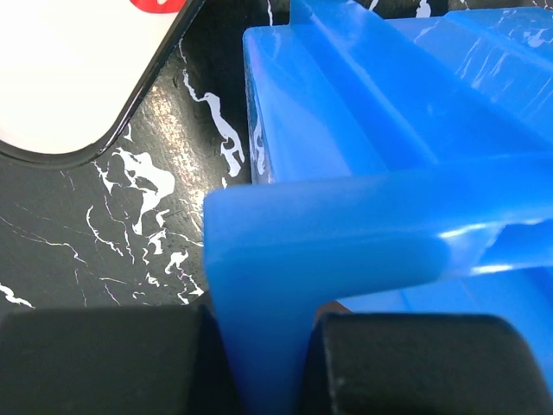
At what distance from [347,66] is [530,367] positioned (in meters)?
0.09

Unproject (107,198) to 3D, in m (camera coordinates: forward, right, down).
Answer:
(0.206, -0.104, -0.007)

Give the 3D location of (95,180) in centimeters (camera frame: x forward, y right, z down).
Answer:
(19.9, -10.8, -1.8)

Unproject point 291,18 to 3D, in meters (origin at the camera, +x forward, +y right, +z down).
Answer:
(0.164, 0.007, -0.094)

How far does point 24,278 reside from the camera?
0.728ft

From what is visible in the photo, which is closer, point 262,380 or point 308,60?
point 262,380

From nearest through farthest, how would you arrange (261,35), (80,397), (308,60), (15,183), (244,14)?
(80,397) < (308,60) < (261,35) < (244,14) < (15,183)

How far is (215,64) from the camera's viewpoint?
180 millimetres

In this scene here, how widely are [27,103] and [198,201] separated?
0.10m

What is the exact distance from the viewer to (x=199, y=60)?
0.18 metres

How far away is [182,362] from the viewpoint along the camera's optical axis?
0.04m

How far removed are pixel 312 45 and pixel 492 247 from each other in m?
0.10

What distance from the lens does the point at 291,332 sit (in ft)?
0.19

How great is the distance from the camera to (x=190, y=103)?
0.19 metres

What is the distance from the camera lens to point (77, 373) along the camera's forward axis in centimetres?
3.7

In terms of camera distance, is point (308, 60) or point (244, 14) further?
point (244, 14)

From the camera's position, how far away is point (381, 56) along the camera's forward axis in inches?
4.19

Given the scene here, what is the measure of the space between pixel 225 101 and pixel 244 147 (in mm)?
29

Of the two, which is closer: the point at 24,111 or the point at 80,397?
the point at 80,397

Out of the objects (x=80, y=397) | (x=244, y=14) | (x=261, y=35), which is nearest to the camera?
(x=80, y=397)

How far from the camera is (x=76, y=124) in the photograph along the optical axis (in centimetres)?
16.9

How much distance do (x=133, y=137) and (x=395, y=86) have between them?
15.2 centimetres

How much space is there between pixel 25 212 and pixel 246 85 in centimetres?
15.4
